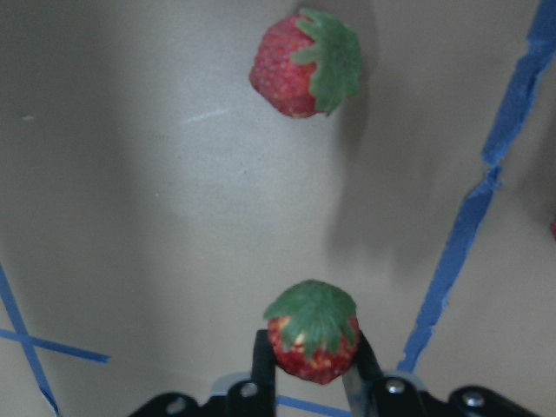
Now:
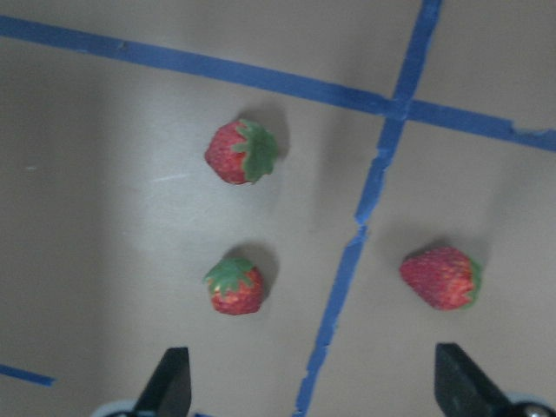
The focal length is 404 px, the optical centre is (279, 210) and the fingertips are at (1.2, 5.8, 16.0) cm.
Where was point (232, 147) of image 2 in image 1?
[293, 56]
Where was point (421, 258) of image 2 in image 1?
out of view
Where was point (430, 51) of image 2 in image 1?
out of view
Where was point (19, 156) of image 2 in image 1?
[10, 104]
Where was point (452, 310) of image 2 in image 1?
out of view
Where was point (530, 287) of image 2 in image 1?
out of view
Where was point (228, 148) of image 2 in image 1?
[286, 58]
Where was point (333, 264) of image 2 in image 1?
[445, 223]
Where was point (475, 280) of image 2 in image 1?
out of view
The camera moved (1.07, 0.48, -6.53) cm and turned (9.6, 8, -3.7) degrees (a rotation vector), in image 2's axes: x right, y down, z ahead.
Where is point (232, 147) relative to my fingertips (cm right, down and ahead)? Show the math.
Match in image 1: (293, 56)
Lens distortion: small
Corrected for the turn = (293, 56) rotated by (-9.6, -8, 3.7) degrees = (244, 129)
Parallax in y = 129 − 147 = -18 px
Pixels from centre = 129 − 210 = -81 px
Depth = (focal length × move down − pixels from centre × move ahead) ÷ parallax = (404 × 0.48 − (-81) × (-6.53)) ÷ (-18) = (193.92 − 528.93) ÷ (-18) = -335.01 ÷ (-18) = 18.6 cm
Right of the camera = (x − centre x) × depth ÷ focal length = (232 − 279) × 18.6 ÷ 404 = -2.2 cm
Down from the camera = (y − centre y) × depth ÷ focal length = (147 − 210) × 18.6 ÷ 404 = -2.9 cm
Offset = (right, down, depth) − fingertips = (-2.2, -2.9, 18.6) − (1.2, 5.8, 16.0) = (-3.4, -8.7, 2.6) cm
Between the fingers? no
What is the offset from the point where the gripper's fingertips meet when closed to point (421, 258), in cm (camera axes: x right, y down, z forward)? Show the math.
Match in image 1: out of view, so can't triangulate
Depth ≈ 20.8 cm
Right of the camera = (x − centre x) × depth ÷ focal length = (421 − 279) × 20.8 ÷ 404 = 7.3 cm
Down from the camera = (y − centre y) × depth ÷ focal length = (258 − 210) × 20.8 ÷ 404 = 2.5 cm
Offset = (right, down, depth) − fingertips = (7.3, 2.5, 20.8) − (1.2, 5.8, 16.0) = (6.1, -3.3, 4.8) cm
Between the fingers? no
